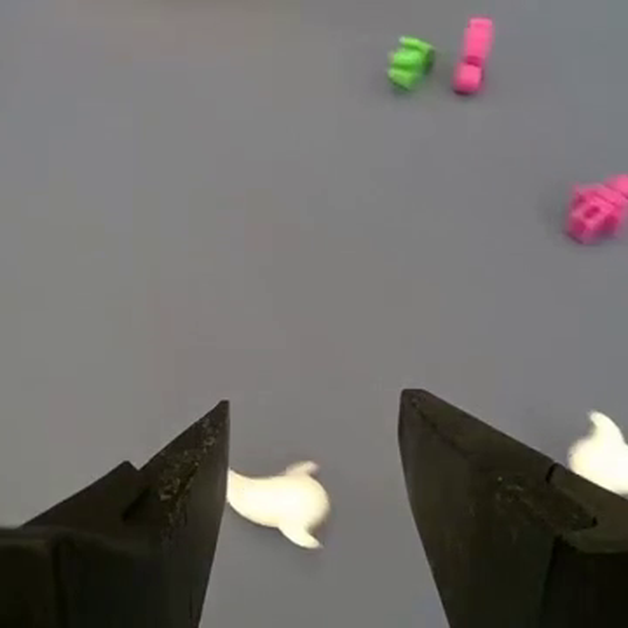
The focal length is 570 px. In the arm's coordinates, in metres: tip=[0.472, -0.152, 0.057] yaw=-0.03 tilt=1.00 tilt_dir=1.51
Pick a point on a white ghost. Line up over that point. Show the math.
White ghost: at (281, 503)
Where the gripper would land: (280, 504)
Offset right in the picture ~ 0.000 m
Offset up in the picture ~ 0.000 m
Picture right, in the arm's axes = (cos(yaw), sin(yaw)) = (cos(-0.03), sin(-0.03)) = (1.000, -0.030)
Picture up, in the arm's axes = (-sin(yaw), cos(yaw)) = (0.030, 1.000)
Move = offset right * picture right + offset up * picture up = 0.000 * (1.000, -0.030) + 0.000 * (0.030, 1.000) = (0.000, 0.000) m
Target = tip + move = (0.472, -0.152) + (0.000, 0.000) = (0.472, -0.152) m
Distance to move = sqrt(0.000**2 + 0.000**2) = 0.000 m
Lined up before moving (within 0.02 m)? 0.000 < 0.02, so yes
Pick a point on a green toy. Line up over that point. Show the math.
Green toy: at (412, 58)
Where the gripper would land: (280, 504)
Offset right in the picture ~ 0.064 m
Offset up in the picture ~ 0.197 m
Picture right, in the arm's axes = (cos(yaw), sin(yaw)) = (cos(-0.03), sin(-0.03)) = (1.000, -0.030)
Picture up, in the arm's axes = (-sin(yaw), cos(yaw)) = (0.030, 1.000)
Move = offset right * picture right + offset up * picture up = 0.064 * (1.000, -0.030) + 0.197 * (0.030, 1.000) = (0.070, 0.195) m
Target = tip + move = (0.472, -0.152) + (0.070, 0.195) = (0.542, 0.043) m
Distance to move = sqrt(0.070**2 + 0.195**2) = 0.207 m
Lined up before moving (within 0.02 m)? 0.207 >= 0.02, so no
